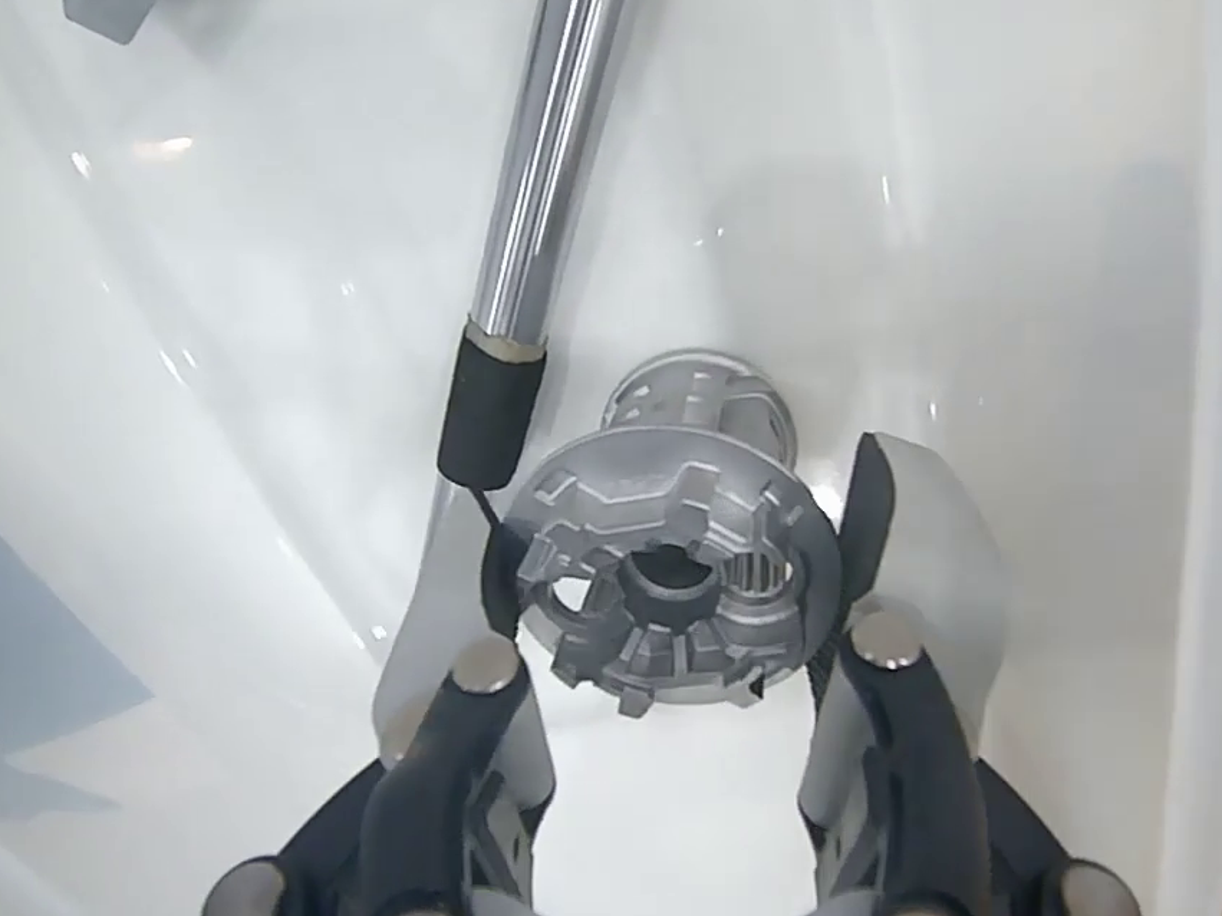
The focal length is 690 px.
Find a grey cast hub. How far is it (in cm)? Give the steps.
Pixel: (684, 520)
Opposite edges: (523, 598), (807, 491)
Size in the image = √((807 − 523)² + (598 − 491)²) = 303 px
Physical size ≈ 4.8 cm
Depth = focal length × physical size ÷ size in the image = 690 × 4.8 ÷ 303 = 10.9 cm
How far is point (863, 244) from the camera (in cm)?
14.1
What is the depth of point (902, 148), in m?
0.132
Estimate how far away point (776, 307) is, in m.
0.150
